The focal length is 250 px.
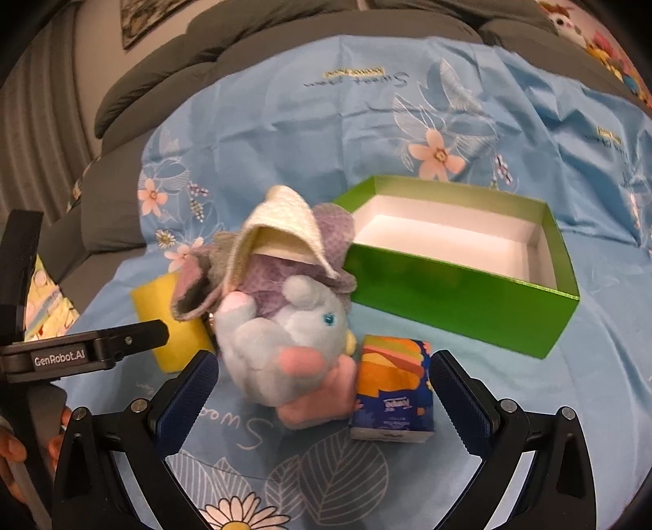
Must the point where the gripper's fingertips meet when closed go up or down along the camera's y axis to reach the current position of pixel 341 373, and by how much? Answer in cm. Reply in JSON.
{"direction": "down", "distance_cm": 3.2}

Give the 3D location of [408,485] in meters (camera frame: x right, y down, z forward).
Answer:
(0.053, 0.129, 0.110)

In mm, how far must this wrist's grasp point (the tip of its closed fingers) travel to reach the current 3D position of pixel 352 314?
117

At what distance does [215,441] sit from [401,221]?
36.8 cm

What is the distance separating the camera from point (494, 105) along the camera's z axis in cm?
25.3

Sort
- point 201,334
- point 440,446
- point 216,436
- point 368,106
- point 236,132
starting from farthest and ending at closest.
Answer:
point 236,132 → point 368,106 → point 201,334 → point 216,436 → point 440,446

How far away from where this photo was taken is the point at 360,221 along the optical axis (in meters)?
0.360

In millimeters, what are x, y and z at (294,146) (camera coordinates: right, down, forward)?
(-49, -220, 375)

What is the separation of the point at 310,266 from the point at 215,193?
39.2cm

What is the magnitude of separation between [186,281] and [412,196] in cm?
32.5

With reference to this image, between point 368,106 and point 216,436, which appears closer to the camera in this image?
point 216,436

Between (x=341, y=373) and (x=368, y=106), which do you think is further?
(x=368, y=106)

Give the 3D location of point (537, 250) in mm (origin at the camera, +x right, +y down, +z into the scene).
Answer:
(293, -38, 250)

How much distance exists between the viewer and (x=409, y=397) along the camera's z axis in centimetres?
13.7

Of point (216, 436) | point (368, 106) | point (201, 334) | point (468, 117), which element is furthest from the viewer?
point (368, 106)

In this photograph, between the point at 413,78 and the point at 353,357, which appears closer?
the point at 353,357

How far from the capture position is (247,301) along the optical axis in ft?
0.548

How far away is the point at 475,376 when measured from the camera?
159 millimetres

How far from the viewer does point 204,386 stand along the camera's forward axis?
90 millimetres

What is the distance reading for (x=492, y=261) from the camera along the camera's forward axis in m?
0.260

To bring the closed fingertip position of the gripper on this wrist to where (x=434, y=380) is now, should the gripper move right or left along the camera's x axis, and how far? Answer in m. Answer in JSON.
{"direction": "right", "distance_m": 0.049}

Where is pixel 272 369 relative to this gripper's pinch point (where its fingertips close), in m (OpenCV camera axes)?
(-0.029, 0.014, 0.002)

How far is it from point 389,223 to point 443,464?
0.327 metres

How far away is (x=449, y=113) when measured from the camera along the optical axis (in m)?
0.276

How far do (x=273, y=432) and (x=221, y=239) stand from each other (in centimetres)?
14.3

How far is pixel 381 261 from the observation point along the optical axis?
20.0 cm

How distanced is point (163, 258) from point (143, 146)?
333 millimetres
